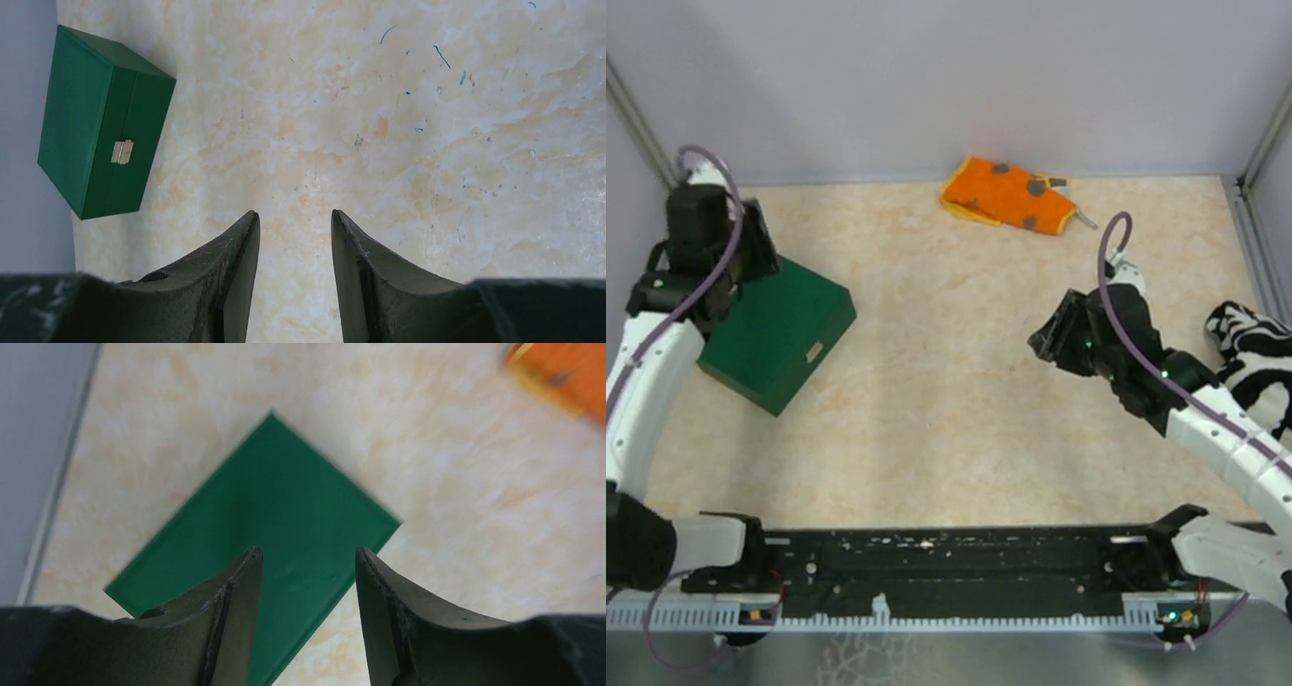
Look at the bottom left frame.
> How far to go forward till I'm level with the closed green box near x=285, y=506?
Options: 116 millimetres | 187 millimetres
116 millimetres
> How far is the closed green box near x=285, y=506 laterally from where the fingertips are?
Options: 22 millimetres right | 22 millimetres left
22 millimetres left
